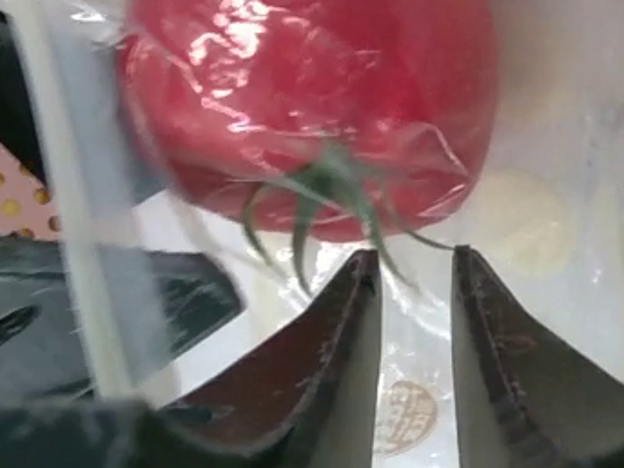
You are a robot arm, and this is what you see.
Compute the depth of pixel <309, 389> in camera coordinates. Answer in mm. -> 83
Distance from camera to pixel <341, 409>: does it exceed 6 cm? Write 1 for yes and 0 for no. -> 1
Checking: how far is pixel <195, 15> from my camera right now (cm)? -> 13.9
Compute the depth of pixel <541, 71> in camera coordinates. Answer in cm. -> 17.3
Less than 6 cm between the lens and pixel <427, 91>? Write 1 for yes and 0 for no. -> 0
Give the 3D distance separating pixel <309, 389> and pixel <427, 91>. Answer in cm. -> 7.2
